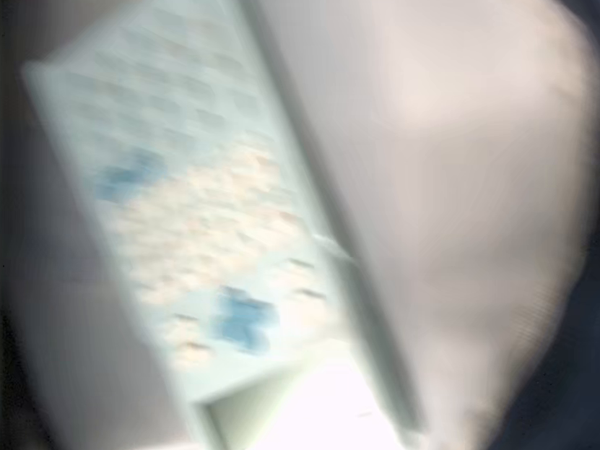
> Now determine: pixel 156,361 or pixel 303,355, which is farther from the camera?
pixel 156,361
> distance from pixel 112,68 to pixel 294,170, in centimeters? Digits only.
7.2
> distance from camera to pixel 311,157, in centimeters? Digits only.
15.2
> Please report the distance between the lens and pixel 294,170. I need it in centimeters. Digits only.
14.7
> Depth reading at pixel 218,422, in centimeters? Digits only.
17.0
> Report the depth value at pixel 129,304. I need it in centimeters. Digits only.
18.6
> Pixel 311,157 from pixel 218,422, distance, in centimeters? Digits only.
8.9
